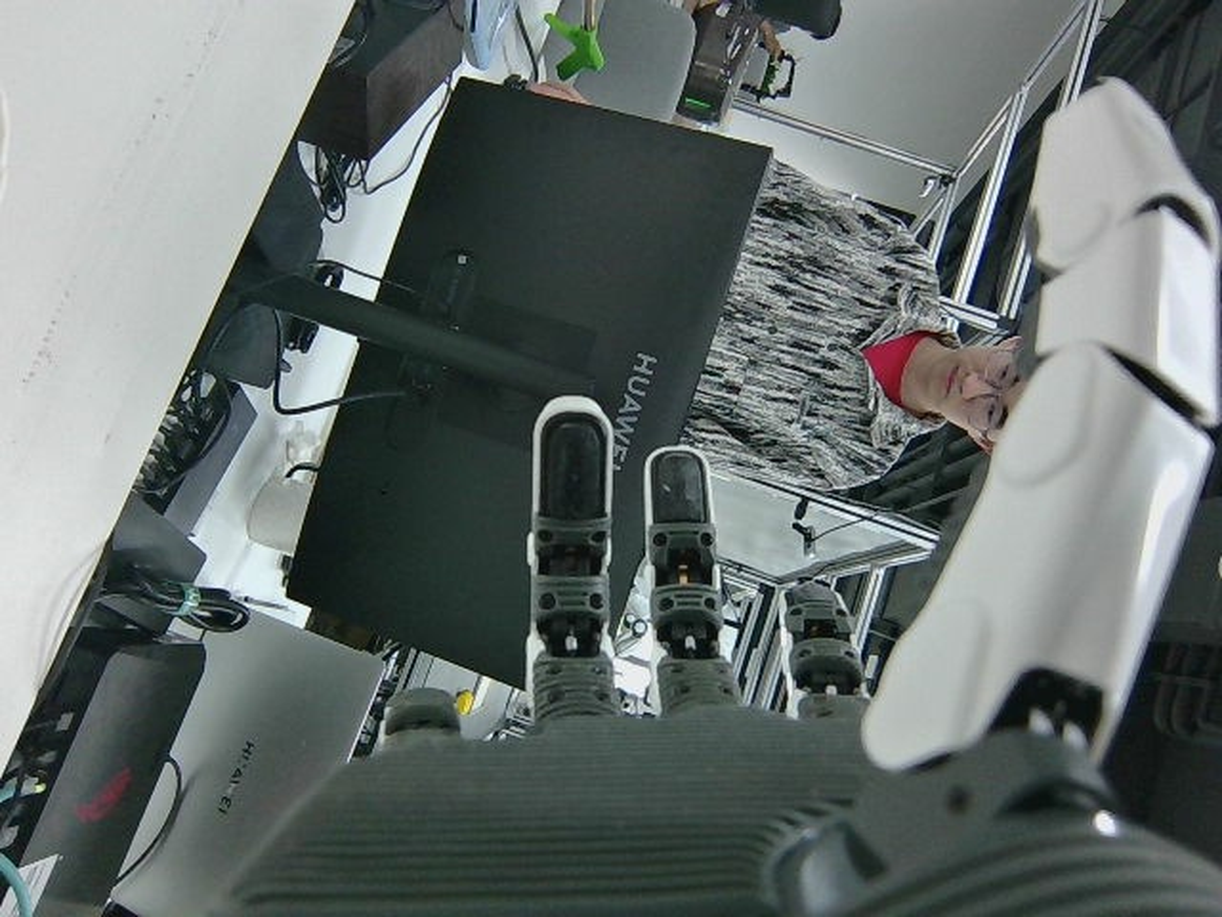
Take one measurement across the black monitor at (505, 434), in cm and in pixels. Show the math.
Real span: about 51.8 cm
Edge pixels: (433, 654), (611, 113)
Apparent span = sqrt((611 - 433)^2 + (654 - 113)^2) = 570 px
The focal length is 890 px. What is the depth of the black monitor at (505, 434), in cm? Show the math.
Distance = focal length * real span / apparent span = 890 * 51.8 / 570 = 80.9 cm
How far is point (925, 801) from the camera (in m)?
0.086
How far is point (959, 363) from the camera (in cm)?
132.6
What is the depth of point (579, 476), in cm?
20.4
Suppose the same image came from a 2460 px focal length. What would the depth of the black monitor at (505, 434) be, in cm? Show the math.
Distance = focal length * real span / apparent span = 2460 * 51.8 / 570 = 223.6 cm
